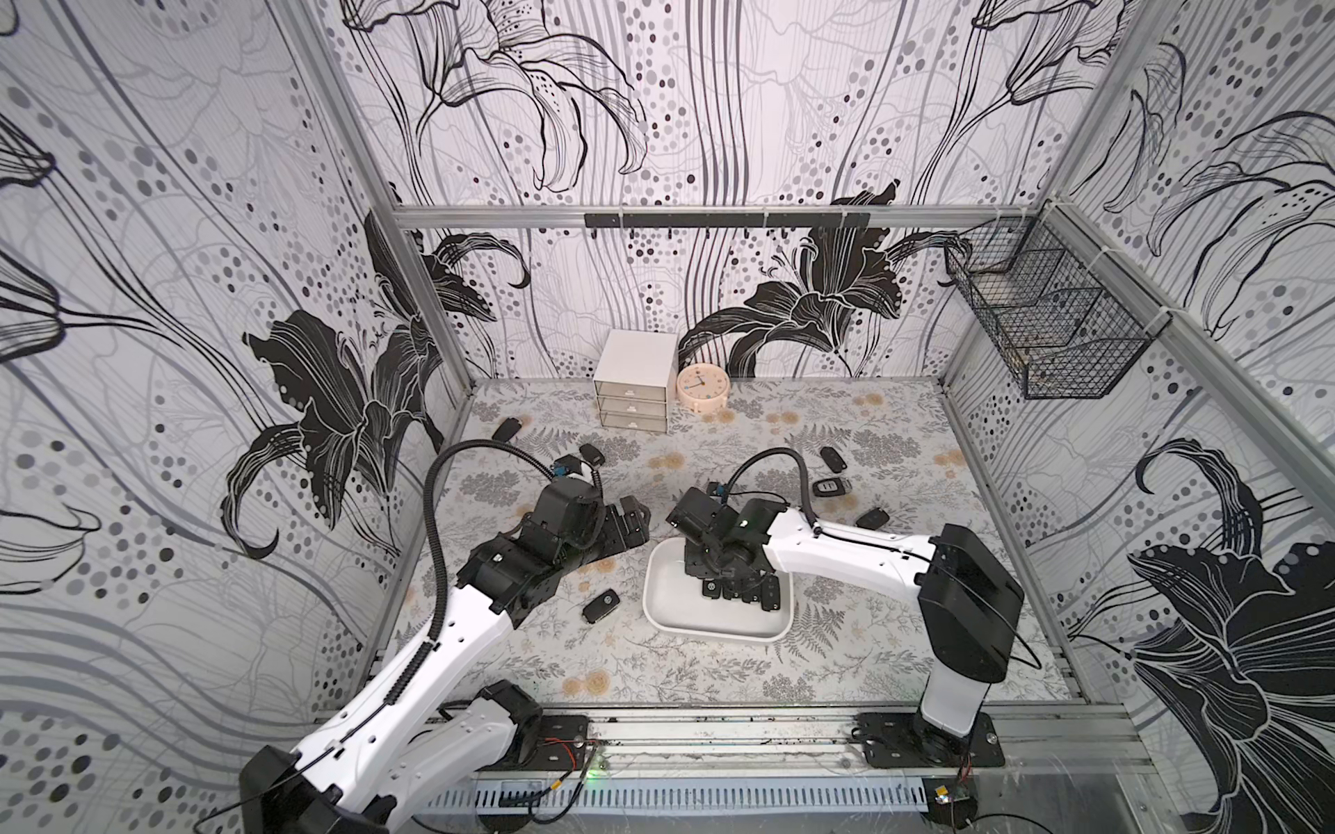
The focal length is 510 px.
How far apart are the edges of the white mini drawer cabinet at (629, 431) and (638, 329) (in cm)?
23.0
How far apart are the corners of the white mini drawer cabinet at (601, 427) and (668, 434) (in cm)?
15.5
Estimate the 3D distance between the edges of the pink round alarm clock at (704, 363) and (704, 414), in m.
0.13
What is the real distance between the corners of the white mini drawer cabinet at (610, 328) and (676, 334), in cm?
15.2
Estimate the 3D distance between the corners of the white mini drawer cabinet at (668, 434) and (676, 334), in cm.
22.1
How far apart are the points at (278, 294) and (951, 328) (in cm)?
125.6
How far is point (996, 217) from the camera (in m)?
0.93
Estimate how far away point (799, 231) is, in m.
0.99
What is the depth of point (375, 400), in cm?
91.5
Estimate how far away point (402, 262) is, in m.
0.99
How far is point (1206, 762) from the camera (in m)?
0.66
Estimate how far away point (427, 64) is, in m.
0.76
